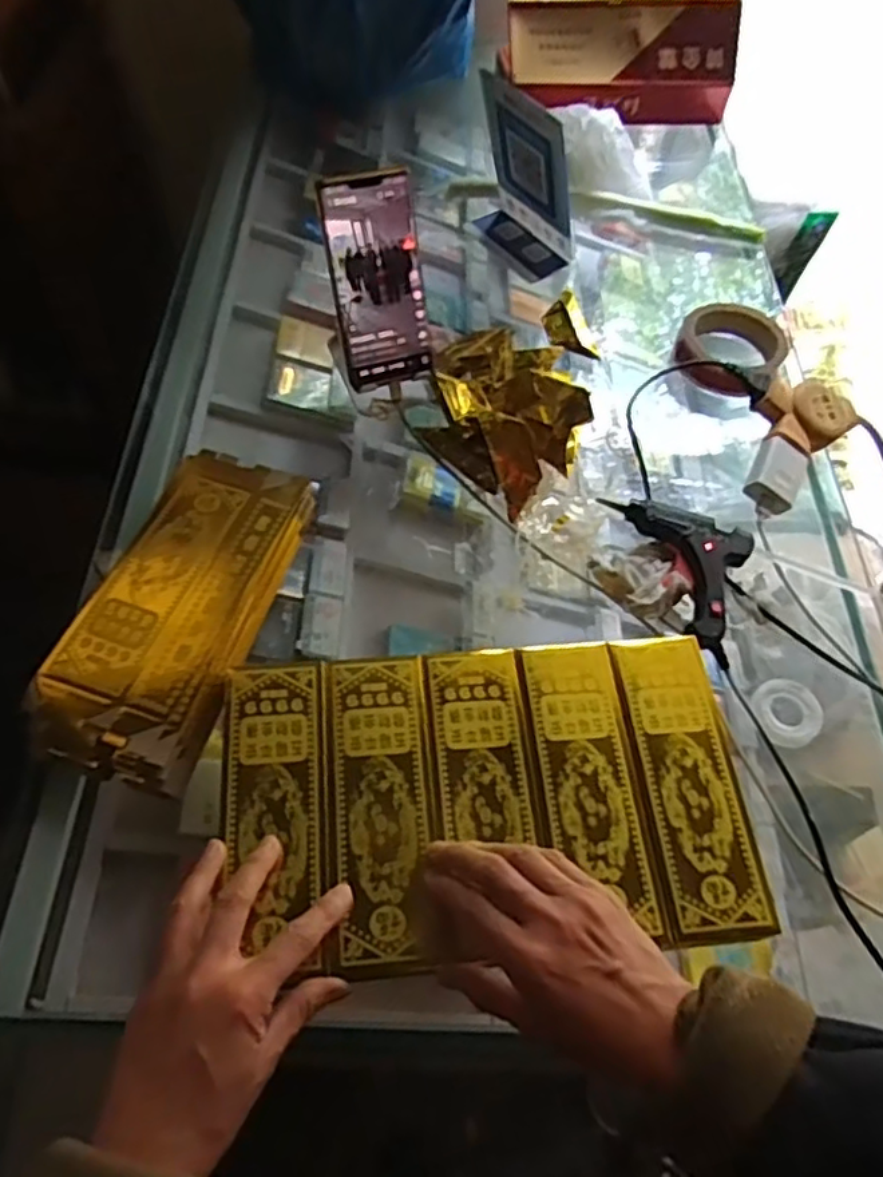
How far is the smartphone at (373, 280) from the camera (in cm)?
64.9
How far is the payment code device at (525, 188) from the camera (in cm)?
79.0
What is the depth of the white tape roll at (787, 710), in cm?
57.7
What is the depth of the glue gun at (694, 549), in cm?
61.5
